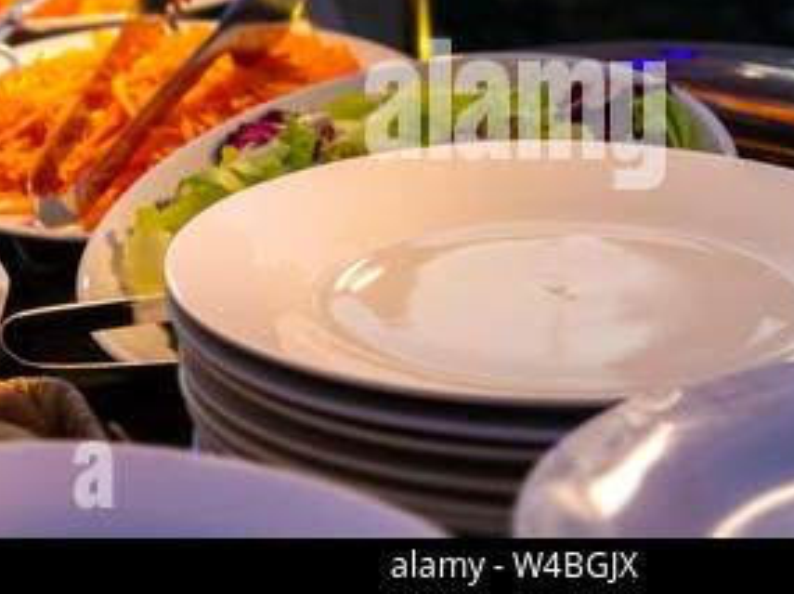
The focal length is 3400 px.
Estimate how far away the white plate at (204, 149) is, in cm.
140.6
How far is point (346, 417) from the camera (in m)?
1.105
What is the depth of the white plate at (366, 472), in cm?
109.9
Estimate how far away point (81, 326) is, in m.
1.257
